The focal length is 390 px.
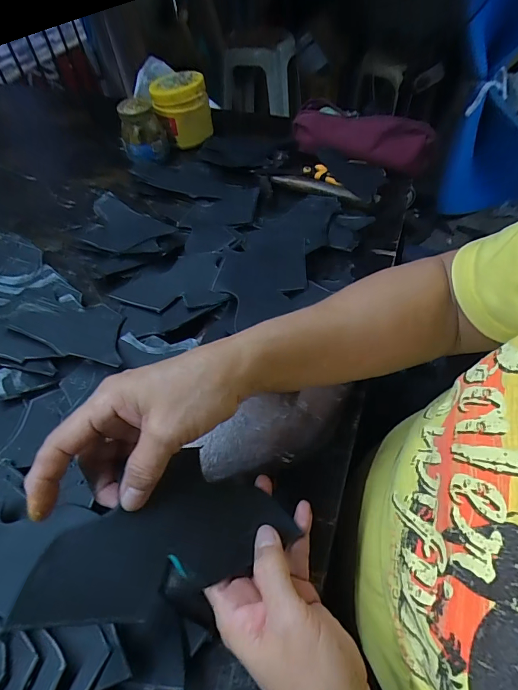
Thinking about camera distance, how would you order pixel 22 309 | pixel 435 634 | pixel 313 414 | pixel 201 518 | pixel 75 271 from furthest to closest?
pixel 75 271 → pixel 22 309 → pixel 313 414 → pixel 201 518 → pixel 435 634

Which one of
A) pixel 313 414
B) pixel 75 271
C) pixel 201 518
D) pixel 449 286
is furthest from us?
pixel 75 271

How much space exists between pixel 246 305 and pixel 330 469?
0.172 meters

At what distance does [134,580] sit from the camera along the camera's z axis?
0.755 ft

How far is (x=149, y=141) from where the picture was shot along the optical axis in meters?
0.649

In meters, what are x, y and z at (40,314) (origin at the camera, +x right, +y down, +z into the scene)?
(-0.243, -0.034, 0.428)

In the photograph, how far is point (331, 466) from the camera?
0.341 metres

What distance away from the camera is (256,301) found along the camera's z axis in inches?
15.11

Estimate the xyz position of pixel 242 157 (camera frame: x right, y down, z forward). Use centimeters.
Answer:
(-2.7, -31.2, 63.9)

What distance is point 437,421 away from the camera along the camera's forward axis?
11.54 inches

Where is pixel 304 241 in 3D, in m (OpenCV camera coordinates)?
(0.056, -0.127, 0.475)

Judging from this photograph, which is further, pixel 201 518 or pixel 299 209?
pixel 299 209

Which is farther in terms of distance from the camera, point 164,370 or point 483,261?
point 483,261

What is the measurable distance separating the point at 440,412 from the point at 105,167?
0.682m

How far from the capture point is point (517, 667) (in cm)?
15.9

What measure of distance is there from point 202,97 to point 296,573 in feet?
2.428

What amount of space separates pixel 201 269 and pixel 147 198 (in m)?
0.237

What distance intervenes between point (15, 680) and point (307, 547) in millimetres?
195

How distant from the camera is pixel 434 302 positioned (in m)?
0.299

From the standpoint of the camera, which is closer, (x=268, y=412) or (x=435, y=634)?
(x=435, y=634)

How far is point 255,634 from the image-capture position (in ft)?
0.726

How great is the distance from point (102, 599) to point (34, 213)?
0.603m

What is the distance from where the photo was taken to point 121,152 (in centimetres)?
69.3
